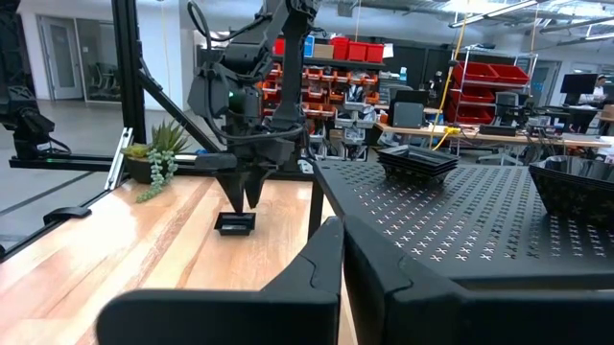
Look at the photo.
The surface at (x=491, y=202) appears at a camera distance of 0.27 m.
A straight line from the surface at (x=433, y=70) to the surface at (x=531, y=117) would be 1.16 m long.
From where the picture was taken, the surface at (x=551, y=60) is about 3.79 m away.
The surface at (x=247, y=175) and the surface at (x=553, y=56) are 4.74 m apart.
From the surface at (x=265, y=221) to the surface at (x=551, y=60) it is 4.69 m.
